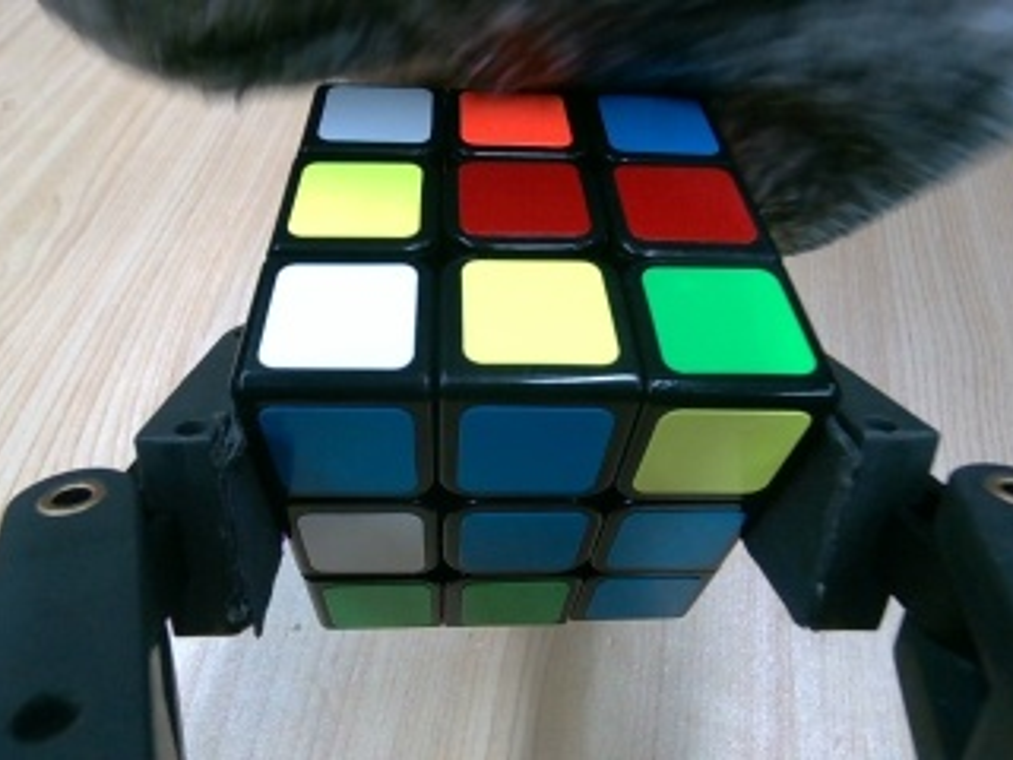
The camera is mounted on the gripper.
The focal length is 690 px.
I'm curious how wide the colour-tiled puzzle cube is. That'd be about 0.063 m.
